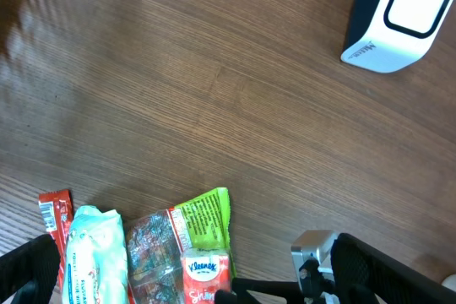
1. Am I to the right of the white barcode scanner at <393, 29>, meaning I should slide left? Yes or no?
no
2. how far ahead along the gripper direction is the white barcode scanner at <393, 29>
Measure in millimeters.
284
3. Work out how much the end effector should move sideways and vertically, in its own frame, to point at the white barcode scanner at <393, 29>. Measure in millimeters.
right by 234, then up by 62
